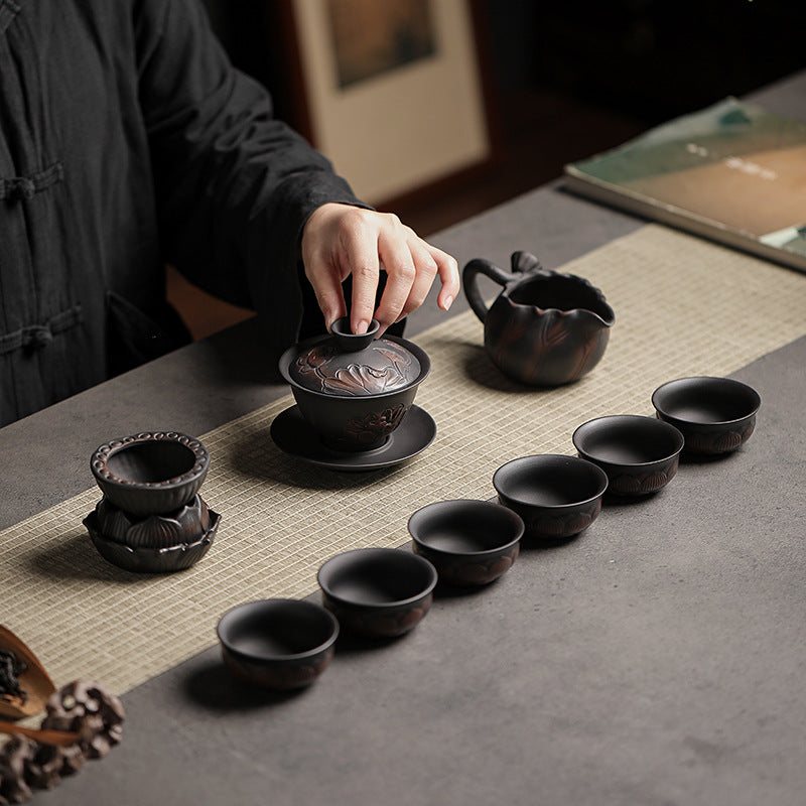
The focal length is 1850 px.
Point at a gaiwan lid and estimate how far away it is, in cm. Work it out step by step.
Position in the image: (355, 363)
Opposite edges: (289, 366), (419, 363)
Size in the image = sqrt((419 - 289)**2 + (366 - 363)**2) = 130 px
True size ~ 8.5 cm
Depth = focal length * true size / size in the image = 1850 * 8.5 / 130 = 121.0 cm
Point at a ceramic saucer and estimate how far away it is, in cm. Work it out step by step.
Position in the image: (358, 460)
Opposite edges: (275, 442), (432, 440)
Size in the image = sqrt((432 - 275)**2 + (442 - 440)**2) = 157 px
True size ~ 10.6 cm
Depth = focal length * true size / size in the image = 1850 * 10.6 / 157 = 124.9 cm
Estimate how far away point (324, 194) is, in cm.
136.8
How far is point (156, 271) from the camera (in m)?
1.580
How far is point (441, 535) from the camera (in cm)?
115.4
